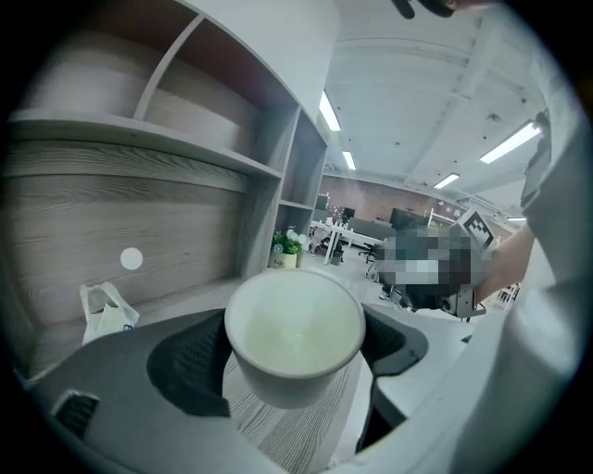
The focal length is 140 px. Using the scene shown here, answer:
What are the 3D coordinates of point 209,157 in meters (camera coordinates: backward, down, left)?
(-0.220, -0.152, 0.165)

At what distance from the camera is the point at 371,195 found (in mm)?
4387

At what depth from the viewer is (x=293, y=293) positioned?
10.4 cm

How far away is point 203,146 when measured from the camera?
16.3cm

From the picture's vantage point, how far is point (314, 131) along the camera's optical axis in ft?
1.401

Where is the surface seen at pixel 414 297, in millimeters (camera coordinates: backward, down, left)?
(-165, 92, -179)

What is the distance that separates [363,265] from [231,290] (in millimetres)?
3399

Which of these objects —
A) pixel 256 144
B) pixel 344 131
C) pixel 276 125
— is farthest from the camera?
pixel 344 131

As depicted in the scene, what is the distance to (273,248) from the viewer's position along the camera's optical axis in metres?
0.501

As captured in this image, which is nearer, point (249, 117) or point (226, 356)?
point (226, 356)

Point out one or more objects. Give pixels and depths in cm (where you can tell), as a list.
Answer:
- white paper cup [293, 332]: 8.7 cm
- small white bag [103, 311]

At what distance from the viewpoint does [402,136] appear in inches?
81.20

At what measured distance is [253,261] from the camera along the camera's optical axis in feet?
1.371

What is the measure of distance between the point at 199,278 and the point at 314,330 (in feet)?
1.312

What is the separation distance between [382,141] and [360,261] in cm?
299.4

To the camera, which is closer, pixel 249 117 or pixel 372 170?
pixel 249 117

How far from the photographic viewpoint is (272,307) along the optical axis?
3.84 inches

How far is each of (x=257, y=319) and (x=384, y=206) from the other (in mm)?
5260
